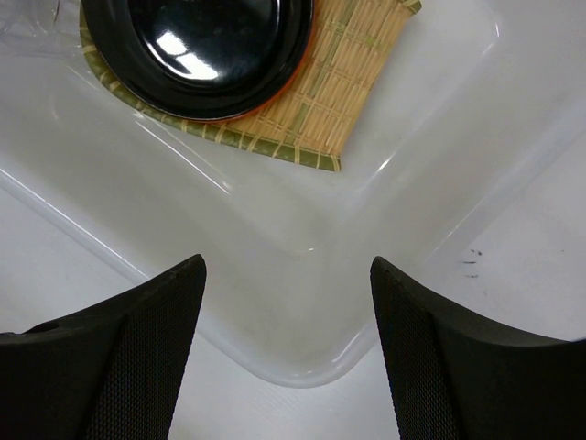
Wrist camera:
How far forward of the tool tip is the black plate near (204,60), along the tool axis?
Around 6.2 inches
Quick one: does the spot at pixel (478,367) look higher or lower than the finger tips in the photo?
Lower
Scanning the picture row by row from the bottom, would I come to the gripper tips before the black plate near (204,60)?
Yes
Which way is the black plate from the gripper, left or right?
Left
